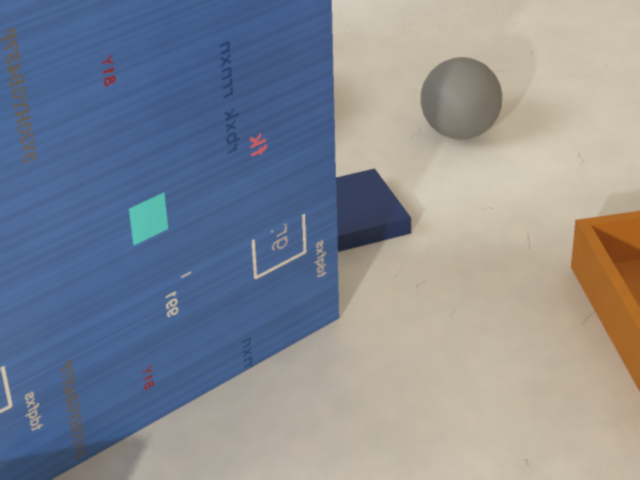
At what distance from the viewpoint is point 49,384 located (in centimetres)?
55.7

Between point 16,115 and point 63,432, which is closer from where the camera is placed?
point 16,115

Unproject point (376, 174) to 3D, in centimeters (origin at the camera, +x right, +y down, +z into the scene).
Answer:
(2.8, -3.3, 73.2)

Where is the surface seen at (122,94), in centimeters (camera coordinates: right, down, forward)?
(-6.9, -5.1, 51.5)

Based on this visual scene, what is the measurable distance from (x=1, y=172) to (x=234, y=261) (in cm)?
12.6

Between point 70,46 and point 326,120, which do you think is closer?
point 70,46

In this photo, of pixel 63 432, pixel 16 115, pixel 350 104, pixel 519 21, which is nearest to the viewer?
pixel 16 115

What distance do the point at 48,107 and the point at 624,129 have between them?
14.88 inches

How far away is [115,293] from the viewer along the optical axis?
55.8cm

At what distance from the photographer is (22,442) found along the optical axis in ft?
1.844

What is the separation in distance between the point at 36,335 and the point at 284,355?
0.438 feet

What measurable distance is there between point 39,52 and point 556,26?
0.454m

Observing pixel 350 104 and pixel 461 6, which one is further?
pixel 461 6

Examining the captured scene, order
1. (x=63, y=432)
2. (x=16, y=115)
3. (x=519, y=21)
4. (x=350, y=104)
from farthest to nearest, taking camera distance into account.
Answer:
1. (x=519, y=21)
2. (x=350, y=104)
3. (x=63, y=432)
4. (x=16, y=115)

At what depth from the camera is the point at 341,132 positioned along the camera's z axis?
78.2cm

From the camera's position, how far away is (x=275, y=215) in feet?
1.960

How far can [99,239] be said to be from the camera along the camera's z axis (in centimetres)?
54.0

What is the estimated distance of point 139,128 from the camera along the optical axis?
0.528 metres

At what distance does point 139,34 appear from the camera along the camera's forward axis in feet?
1.667

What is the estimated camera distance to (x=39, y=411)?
0.560 meters

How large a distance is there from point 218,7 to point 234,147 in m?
0.061

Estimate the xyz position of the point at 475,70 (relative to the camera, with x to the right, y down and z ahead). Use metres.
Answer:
(0.079, -0.087, 0.749)

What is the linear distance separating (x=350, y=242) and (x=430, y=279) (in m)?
0.044
